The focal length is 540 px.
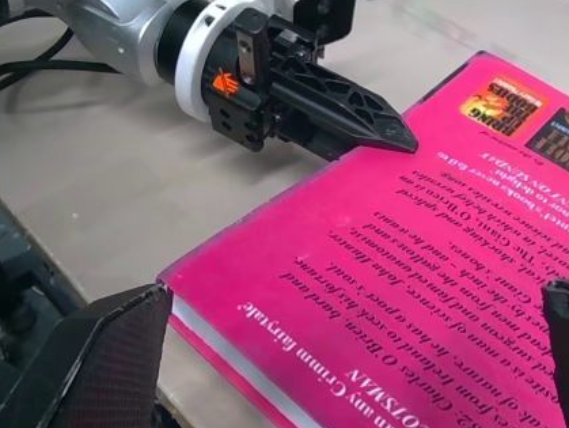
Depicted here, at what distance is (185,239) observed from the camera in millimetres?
281

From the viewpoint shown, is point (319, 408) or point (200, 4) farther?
point (200, 4)

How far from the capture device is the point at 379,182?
0.242m

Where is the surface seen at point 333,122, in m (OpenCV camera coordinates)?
(0.024, -0.044, 0.257)

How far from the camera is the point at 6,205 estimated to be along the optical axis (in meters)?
0.287

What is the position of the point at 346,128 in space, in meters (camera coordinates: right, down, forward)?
(0.030, -0.041, 0.255)

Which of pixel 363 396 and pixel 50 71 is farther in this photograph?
pixel 50 71

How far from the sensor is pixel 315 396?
0.171 m

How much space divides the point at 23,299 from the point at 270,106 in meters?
0.817

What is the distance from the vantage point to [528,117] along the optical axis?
0.281 m

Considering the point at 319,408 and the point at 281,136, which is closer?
the point at 319,408

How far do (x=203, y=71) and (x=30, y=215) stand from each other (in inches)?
4.66

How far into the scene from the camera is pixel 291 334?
7.32 inches

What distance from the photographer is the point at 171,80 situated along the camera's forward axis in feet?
0.962

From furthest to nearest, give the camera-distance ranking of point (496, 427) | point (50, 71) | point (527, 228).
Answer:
point (50, 71)
point (527, 228)
point (496, 427)

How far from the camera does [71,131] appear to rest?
12.93 inches

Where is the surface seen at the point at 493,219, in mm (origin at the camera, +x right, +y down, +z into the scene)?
(93, 2, 233)

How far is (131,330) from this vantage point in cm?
8.2

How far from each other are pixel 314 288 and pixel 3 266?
2.781 ft

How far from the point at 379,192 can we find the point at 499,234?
5.5 centimetres

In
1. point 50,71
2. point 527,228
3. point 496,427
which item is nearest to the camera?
point 496,427

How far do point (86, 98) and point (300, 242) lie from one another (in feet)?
0.687

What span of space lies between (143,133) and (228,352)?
0.193 meters
